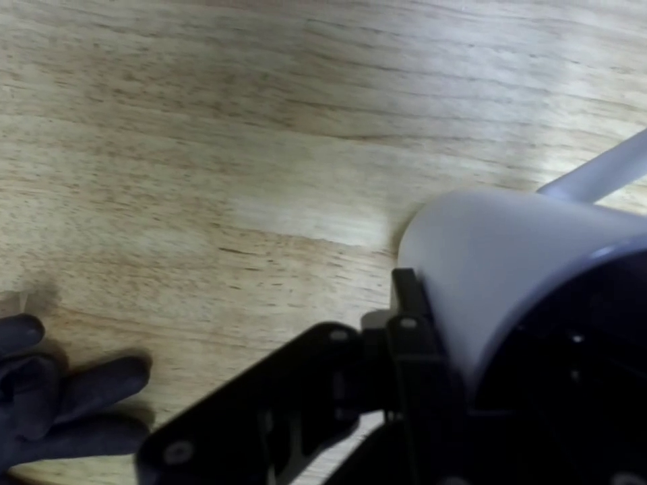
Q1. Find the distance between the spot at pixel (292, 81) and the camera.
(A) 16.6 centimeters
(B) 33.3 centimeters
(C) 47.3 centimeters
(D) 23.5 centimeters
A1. (D) 23.5 centimeters

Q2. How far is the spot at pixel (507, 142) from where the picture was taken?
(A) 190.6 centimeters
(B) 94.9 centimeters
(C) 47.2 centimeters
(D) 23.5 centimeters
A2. (D) 23.5 centimeters

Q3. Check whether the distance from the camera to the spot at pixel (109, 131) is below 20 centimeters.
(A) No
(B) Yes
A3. (A) No

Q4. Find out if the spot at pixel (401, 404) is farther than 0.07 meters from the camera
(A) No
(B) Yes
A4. (B) Yes

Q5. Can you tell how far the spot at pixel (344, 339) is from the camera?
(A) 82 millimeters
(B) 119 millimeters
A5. (B) 119 millimeters

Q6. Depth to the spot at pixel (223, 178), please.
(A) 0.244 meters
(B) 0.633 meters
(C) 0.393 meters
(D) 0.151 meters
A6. (A) 0.244 meters

